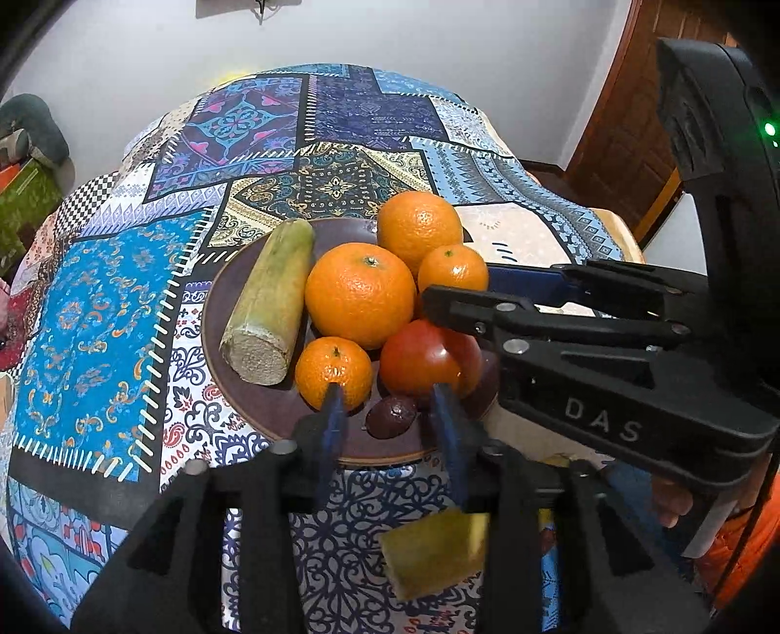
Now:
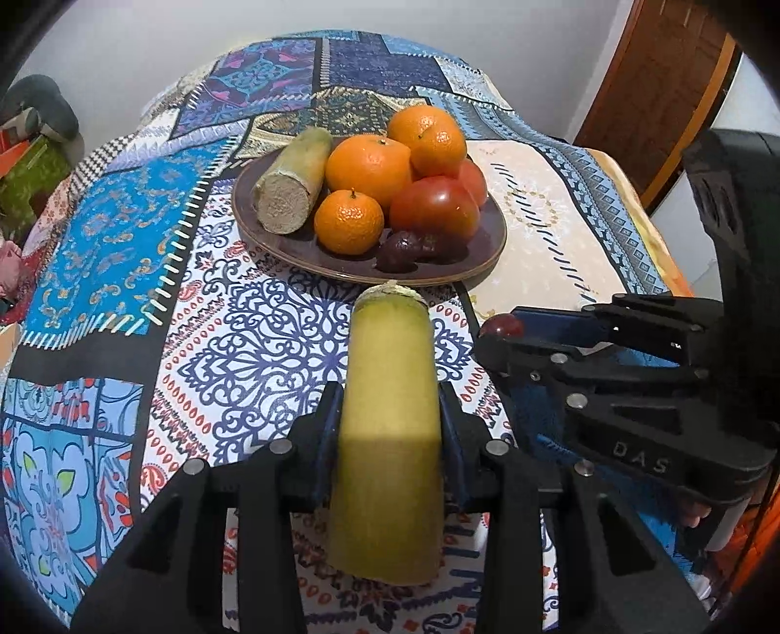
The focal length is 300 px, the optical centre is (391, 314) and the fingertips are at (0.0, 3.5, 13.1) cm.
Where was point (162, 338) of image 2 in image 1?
[155, 488]
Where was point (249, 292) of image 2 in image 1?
[235, 449]
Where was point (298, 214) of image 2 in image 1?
[275, 372]
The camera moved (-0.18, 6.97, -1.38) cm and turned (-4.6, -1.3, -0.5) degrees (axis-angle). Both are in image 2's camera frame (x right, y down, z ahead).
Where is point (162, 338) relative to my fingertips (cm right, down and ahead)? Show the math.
Same point in image 1: (155, 488)
Lens distortion: too large to triangulate
Depth by eye ≈ 12.4 cm
Right of the camera ≈ -12.1 cm
Down from the camera ≈ 1.2 cm
From the fingertips = (right, down, depth) - fingertips = (-12.1, 1.2, 12.4) - (0.0, 3.5, 13.1) = (-12.1, -2.3, -0.7) cm
Between the fingers? no
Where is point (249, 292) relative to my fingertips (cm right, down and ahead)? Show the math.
Same point in image 1: (235, 449)
Lens distortion: too large to triangulate
Depth by eye ≈ 14.9 cm
Right of the camera ≈ -7.6 cm
Down from the camera ≈ -1.2 cm
From the fingertips = (right, down, depth) - fingertips = (-7.6, -1.2, 14.9) - (0.0, 3.5, 13.1) = (-7.6, -4.7, 1.8) cm
Between the fingers? no
